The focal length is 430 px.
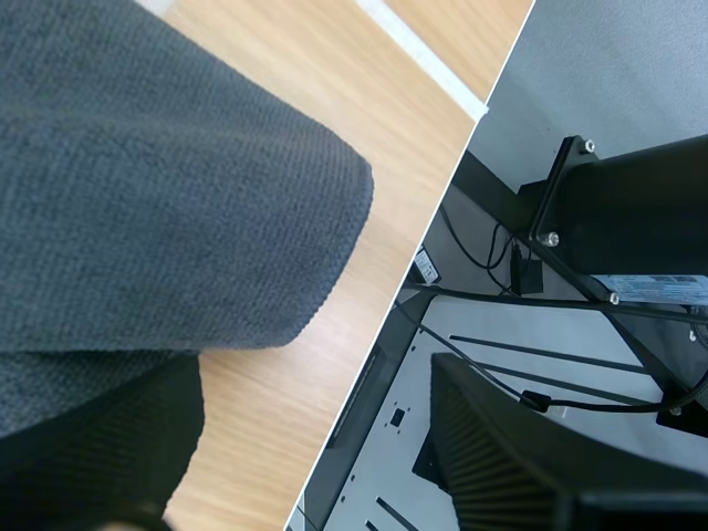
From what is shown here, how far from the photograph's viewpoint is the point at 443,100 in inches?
8.51

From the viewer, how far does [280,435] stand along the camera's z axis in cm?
17.1

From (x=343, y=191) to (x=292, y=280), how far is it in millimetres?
31

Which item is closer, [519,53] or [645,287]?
[645,287]

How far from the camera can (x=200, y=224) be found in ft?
0.38

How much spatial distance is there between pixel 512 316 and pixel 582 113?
0.38 meters

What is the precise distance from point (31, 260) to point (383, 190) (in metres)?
0.14

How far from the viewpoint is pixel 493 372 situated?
2.232 feet

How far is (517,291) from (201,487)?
44.87 inches

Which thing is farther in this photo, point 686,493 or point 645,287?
point 645,287

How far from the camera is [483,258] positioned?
1186 millimetres

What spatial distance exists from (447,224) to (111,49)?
1032mm

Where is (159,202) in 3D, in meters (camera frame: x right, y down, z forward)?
(-0.051, -0.015, 0.109)

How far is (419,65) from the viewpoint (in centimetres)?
21.0

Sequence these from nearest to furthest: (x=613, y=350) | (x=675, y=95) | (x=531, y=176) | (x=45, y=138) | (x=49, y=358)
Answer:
1. (x=45, y=138)
2. (x=49, y=358)
3. (x=613, y=350)
4. (x=675, y=95)
5. (x=531, y=176)

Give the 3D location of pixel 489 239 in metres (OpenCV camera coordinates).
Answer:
(0.356, -0.064, 1.195)

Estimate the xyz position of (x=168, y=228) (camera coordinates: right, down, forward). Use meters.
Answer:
(-0.050, -0.009, 0.112)

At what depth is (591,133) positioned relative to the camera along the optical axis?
2.520ft

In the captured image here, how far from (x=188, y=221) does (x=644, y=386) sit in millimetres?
567

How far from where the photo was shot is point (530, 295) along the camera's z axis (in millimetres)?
1198

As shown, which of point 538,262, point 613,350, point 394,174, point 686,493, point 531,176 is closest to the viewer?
point 686,493

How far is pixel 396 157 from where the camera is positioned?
7.95 inches

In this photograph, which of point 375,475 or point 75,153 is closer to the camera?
point 75,153
